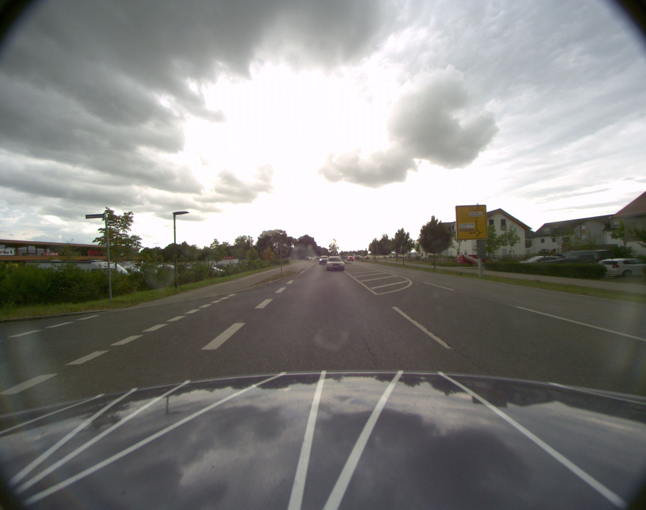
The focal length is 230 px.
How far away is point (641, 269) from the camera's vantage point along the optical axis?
13762mm

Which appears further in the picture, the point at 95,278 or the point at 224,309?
the point at 95,278

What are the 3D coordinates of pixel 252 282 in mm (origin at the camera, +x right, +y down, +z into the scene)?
(-5092, 1735, 16087)

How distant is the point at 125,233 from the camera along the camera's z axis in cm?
1379

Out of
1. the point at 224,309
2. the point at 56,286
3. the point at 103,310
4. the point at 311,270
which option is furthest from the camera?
the point at 311,270

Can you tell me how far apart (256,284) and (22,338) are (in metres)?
9.19

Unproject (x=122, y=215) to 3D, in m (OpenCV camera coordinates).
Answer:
(-12.28, -2.60, 13.84)

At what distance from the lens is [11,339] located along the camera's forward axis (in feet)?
18.1

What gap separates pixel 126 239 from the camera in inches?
561

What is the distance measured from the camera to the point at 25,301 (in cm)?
1047

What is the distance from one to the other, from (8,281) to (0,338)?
7647mm

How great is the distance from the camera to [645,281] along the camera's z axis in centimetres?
1374

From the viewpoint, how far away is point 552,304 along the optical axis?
23.9 ft

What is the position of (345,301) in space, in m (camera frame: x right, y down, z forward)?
(0.76, 1.58, 8.11)

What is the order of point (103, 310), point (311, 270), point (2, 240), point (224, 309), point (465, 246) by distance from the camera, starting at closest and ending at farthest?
point (224, 309), point (103, 310), point (311, 270), point (465, 246), point (2, 240)

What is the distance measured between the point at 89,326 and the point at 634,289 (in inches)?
964

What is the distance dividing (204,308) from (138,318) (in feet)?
5.83

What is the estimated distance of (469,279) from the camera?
594 inches

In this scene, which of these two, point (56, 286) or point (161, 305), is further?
point (56, 286)

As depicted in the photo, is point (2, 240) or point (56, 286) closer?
point (56, 286)

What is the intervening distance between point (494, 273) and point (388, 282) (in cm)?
1700

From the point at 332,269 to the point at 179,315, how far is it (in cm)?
1680

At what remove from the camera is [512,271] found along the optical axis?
77.6ft
